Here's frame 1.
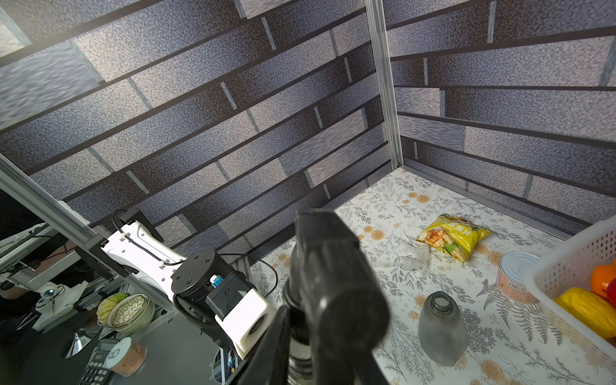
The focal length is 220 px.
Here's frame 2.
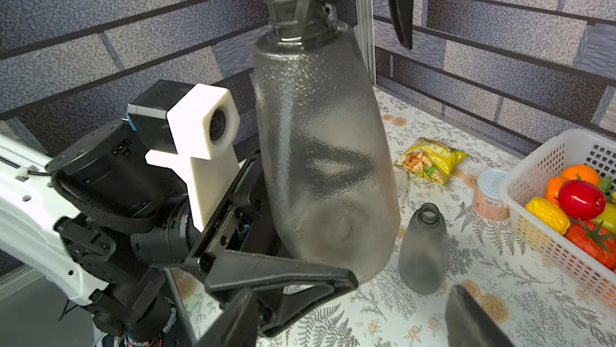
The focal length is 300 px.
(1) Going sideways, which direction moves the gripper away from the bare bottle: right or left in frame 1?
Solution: left
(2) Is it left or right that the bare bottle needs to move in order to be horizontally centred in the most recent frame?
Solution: left
